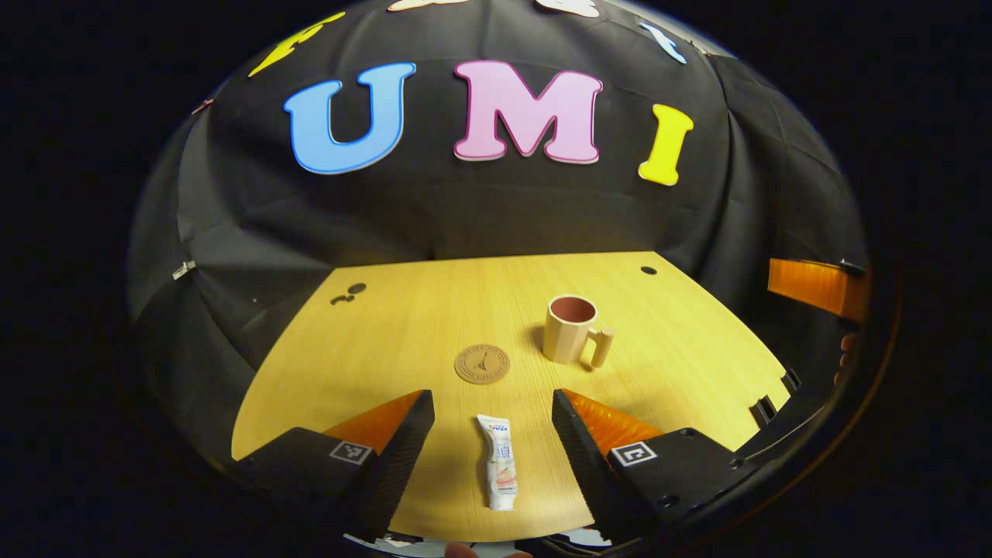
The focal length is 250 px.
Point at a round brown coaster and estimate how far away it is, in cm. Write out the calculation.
Location: (483, 364)
Edge pixels: (454, 363), (510, 363)
Span in the image = 510 - 454 = 56 px
Real span ~ 9.1 cm
Depth = focal length * real span / span in the image = 250 * 9.1 / 56 = 40.6 cm
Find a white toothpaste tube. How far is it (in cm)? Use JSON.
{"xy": [497, 473], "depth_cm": 21.2}
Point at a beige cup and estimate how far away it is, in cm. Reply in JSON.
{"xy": [573, 331], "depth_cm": 34.0}
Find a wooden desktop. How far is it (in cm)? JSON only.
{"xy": [403, 325], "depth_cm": 46.4}
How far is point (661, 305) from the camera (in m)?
0.528
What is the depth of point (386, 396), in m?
0.314
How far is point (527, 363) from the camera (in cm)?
38.9
